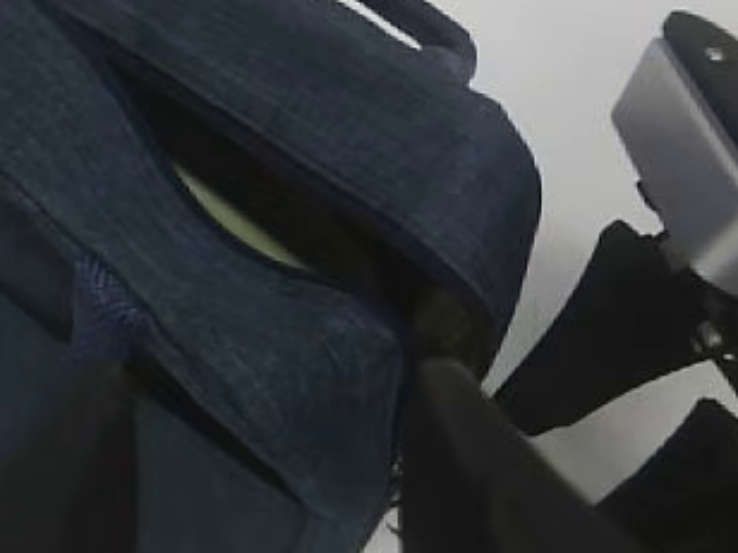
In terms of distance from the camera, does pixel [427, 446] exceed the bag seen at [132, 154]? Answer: no
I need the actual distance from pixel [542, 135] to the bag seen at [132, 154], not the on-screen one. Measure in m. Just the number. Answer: 0.279
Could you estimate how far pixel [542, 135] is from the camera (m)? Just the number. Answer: 0.525
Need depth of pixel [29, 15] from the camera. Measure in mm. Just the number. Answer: 292
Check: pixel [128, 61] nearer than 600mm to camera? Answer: yes
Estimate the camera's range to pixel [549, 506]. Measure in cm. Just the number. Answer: 9.2
